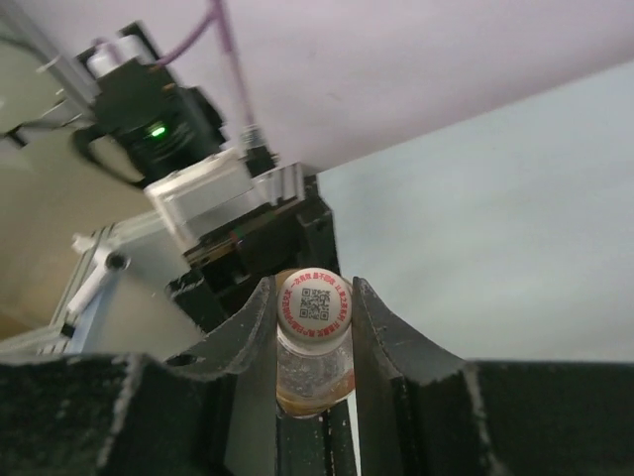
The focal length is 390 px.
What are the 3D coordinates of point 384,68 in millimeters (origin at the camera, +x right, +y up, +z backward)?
(119, 322, -725)

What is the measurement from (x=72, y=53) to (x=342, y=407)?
0.710 meters

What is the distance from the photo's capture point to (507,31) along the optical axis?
2.275 feet

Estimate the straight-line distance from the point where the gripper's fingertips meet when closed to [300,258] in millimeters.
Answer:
125

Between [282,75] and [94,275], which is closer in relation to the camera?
[282,75]

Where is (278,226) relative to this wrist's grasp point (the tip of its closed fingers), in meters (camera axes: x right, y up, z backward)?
(-0.026, 0.026, -0.095)

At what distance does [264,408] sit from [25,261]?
1.233 m

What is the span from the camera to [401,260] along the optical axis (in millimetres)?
599

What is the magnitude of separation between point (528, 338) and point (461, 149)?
1.239ft

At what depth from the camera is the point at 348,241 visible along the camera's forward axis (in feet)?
2.180

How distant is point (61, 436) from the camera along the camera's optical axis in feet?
0.100

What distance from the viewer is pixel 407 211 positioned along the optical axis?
65.7cm

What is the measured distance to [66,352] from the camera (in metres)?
0.727

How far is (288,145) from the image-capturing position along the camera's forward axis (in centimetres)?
82.4

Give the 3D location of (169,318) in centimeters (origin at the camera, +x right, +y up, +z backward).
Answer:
(-27.4, -14.1, -69.7)

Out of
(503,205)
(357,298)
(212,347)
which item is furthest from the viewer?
(503,205)

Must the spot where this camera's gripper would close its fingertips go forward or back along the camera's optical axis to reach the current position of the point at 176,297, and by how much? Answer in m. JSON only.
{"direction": "forward", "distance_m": 0.067}

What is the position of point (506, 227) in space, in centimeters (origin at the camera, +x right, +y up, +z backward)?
(27.3, 1.9, -56.9)

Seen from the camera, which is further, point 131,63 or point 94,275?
point 94,275

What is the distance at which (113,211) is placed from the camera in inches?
35.19

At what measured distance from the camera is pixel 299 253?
0.897 ft

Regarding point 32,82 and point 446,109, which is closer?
point 32,82

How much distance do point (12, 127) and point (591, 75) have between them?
3.477ft

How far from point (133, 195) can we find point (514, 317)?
79.5cm

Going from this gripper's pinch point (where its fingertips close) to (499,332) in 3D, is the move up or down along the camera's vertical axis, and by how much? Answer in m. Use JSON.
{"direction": "down", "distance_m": 0.097}

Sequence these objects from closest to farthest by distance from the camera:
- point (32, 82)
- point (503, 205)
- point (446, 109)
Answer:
point (503, 205) < point (32, 82) < point (446, 109)

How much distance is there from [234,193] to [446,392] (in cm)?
16.1
